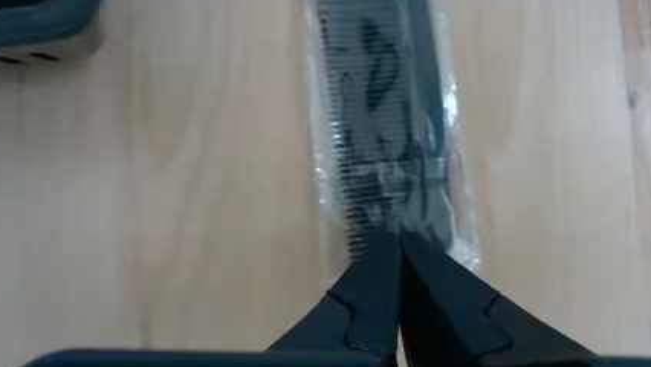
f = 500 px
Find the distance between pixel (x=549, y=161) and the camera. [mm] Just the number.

136

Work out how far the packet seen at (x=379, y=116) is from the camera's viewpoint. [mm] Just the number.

124

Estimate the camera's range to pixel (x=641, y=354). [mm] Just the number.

142

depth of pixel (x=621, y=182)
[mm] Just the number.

139

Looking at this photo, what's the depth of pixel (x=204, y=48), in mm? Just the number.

122

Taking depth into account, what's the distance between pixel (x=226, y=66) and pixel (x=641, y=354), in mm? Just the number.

143

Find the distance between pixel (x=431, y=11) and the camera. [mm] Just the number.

129

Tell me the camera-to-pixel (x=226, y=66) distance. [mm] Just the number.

123

